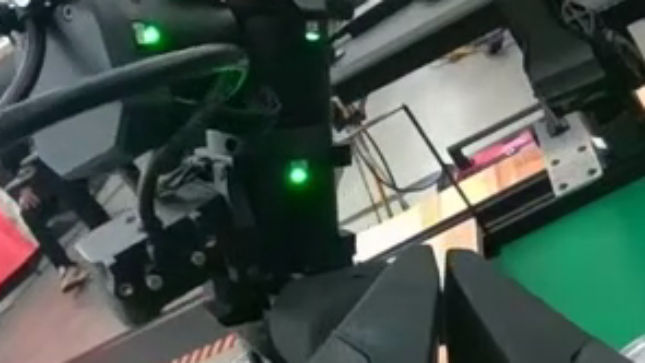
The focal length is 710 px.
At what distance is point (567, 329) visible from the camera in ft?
0.246

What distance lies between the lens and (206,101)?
0.851ft

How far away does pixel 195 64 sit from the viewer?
23.3 cm

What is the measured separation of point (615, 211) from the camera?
625 mm

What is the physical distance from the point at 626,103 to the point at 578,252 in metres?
0.147

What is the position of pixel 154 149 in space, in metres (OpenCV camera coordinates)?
(-0.058, -0.011, 0.252)

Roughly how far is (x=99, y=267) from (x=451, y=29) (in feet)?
2.765

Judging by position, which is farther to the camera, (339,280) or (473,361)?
(339,280)

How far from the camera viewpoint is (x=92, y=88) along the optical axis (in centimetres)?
21.1

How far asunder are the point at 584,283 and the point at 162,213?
40.3 centimetres

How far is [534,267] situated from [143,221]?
44.4cm

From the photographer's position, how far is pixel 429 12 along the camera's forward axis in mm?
1076

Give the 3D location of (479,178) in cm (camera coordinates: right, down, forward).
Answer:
(18.7, -0.4, 83.0)

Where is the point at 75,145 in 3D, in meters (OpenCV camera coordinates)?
(-0.082, -0.012, 0.243)

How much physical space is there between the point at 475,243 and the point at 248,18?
418 millimetres

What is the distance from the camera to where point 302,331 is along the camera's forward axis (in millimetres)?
250

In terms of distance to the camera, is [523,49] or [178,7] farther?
[523,49]

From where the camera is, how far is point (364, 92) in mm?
1128

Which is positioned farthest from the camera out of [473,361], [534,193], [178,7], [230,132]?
[534,193]

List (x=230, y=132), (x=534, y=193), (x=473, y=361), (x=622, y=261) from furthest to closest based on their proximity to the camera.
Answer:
1. (x=534, y=193)
2. (x=622, y=261)
3. (x=230, y=132)
4. (x=473, y=361)

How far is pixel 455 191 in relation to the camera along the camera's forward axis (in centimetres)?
82.8

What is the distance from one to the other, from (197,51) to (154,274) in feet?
0.309
